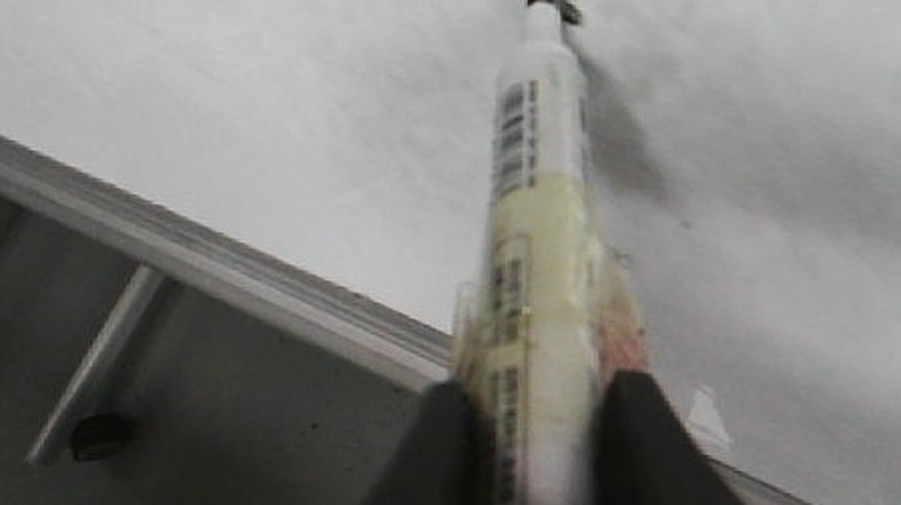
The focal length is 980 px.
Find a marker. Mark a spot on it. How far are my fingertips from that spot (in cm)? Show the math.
Where the fingertips would meet: pixel (531, 453), depth ~ 11.7 cm
Marker: pixel (546, 327), depth ~ 11.2 cm
Forward = object depth - fingertip depth = 11.2 - 11.7 = -0.5 cm
Right of the fingertips ~ 0.2 cm
Down from the fingertips ~ -1.6 cm
Distance = sqrt(forward**2 + right**2 + down**2) = sqrt((-0.5)**2 + 0.2**2 + (-1.6)**2) = 1.7 cm
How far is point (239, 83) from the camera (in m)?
0.226
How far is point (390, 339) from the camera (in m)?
0.240
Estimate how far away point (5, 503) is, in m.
1.211
